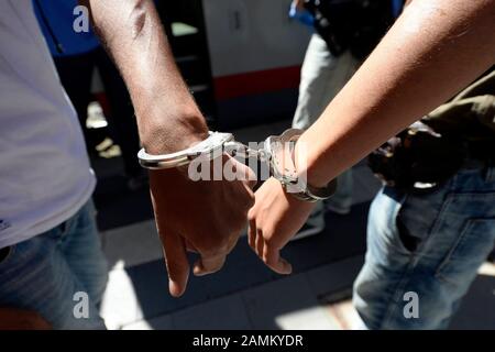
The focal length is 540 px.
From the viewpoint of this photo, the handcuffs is 50.8 centimeters away.
